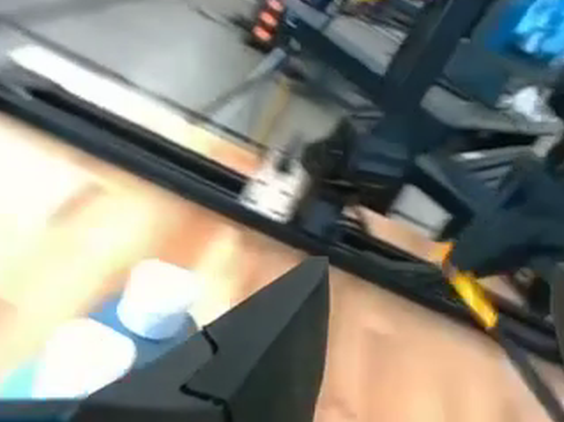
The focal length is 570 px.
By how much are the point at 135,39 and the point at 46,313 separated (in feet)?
10.121

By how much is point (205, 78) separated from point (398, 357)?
9.589ft

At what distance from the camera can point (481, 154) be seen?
3.099 feet

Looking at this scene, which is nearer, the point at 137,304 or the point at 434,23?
the point at 137,304

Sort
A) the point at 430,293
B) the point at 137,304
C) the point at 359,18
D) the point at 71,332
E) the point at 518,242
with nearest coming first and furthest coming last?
1. the point at 71,332
2. the point at 137,304
3. the point at 518,242
4. the point at 430,293
5. the point at 359,18

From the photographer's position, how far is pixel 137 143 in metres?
0.672

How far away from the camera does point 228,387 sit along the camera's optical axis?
0.064 meters

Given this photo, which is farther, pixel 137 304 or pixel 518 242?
pixel 518 242

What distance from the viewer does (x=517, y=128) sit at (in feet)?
3.571

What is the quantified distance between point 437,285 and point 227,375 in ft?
2.042

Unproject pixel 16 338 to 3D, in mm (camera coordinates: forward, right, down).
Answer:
(422, -172, 84)

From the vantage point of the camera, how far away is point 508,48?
1.042m

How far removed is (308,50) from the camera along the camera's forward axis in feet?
3.530

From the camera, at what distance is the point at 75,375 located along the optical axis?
211mm

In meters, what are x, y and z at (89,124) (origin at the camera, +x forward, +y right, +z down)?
(0.660, -0.203, -0.094)

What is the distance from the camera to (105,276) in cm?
50.1

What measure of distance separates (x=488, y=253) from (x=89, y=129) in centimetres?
48.3

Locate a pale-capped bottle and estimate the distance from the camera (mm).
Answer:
(156, 299), 259 mm
